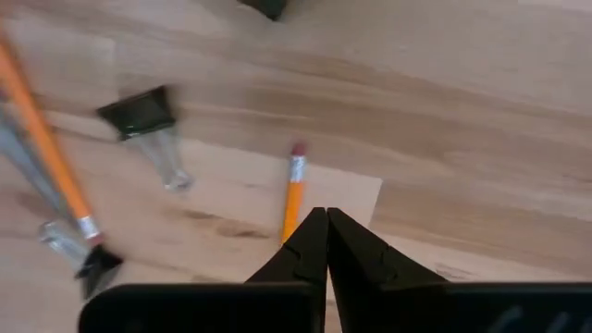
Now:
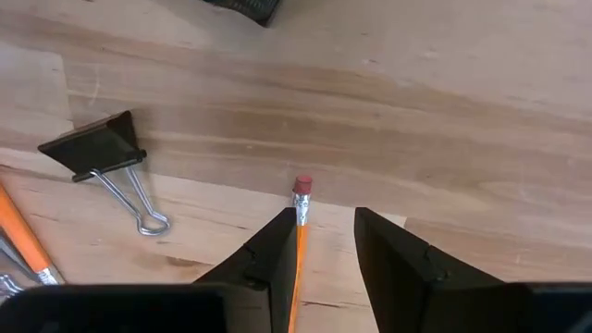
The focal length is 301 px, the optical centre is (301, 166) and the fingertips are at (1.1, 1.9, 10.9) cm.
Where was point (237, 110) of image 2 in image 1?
[251, 87]
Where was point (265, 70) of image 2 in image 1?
[274, 56]
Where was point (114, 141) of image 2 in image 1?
[153, 109]
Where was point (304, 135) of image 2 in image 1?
[304, 109]
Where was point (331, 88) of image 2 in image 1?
[325, 72]
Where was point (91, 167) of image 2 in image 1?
[131, 131]
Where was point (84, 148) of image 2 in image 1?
[130, 114]
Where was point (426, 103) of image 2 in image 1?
[400, 86]
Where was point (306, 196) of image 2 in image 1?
[302, 159]
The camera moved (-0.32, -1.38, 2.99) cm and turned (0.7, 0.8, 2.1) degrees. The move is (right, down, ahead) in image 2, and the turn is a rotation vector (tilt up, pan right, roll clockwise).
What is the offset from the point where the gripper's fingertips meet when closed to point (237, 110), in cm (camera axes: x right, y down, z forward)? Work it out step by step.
In image 1: (251, 87)
Lens distortion: small
Corrected for the turn = (251, 87) rotated by (-0.7, -0.8, -2.1) degrees = (244, 93)
Parallax in y = 93 − 110 = -17 px
Pixels from centre = 93 − 166 = -73 px
Depth = (focal length × move down − pixels from centre × move ahead) ÷ parallax = (301 × (-1.38) − (-73) × 2.99) ÷ (-17) = (-415.38 − (-218.27)) ÷ (-17) = -197.11 ÷ (-17) = 11.6 cm
Right of the camera = (x − centre x) × depth ÷ focal length = (237 − 301) × 11.6 ÷ 301 = -2.5 cm
Down from the camera = (y − centre y) × depth ÷ focal length = (110 − 166) × 11.6 ÷ 301 = -2.2 cm
Offset = (right, down, depth) − fingertips = (-2.5, -2.2, 11.6) − (1.1, 1.9, 10.9) = (-3.6, -4.1, 0.7) cm
Is that point where the fingertips would close? no
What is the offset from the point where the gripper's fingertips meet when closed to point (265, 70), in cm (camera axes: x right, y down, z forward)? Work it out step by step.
In image 1: (274, 56)
Lens distortion: small
Corrected for the turn = (274, 56) rotated by (-0.7, -0.8, -2.1) degrees = (266, 61)
Parallax in y = 61 − 70 = -9 px, too small to triangulate
Depth by eye ≈ 10.8 cm
Right of the camera = (x − centre x) × depth ÷ focal length = (265 − 301) × 10.8 ÷ 301 = -1.3 cm
Down from the camera = (y − centre y) × depth ÷ focal length = (70 − 166) × 10.8 ÷ 301 = -3.4 cm
Offset = (right, down, depth) − fingertips = (-1.3, -3.4, 10.8) − (1.1, 1.9, 10.9) = (-2.4, -5.3, -0.1) cm
Is that point where the fingertips would close? no
